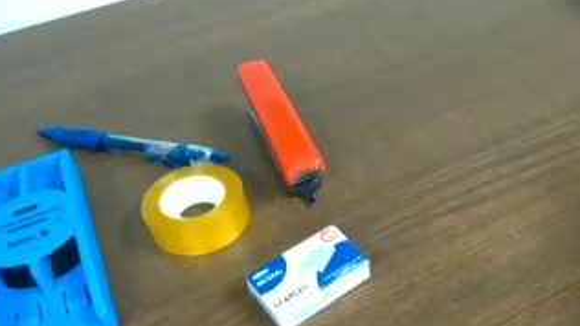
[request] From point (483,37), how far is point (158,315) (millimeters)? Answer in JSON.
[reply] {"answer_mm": 314}
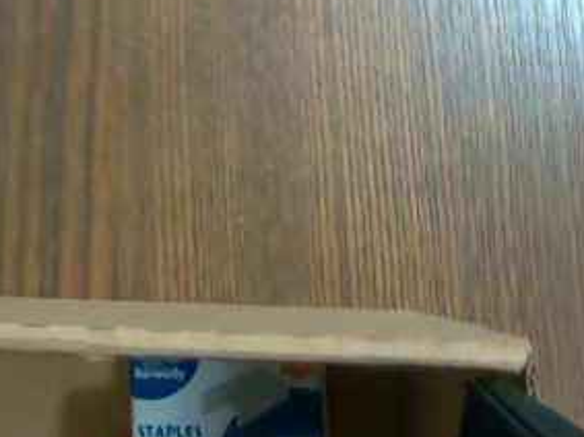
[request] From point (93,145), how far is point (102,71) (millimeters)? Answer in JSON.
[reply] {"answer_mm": 24}
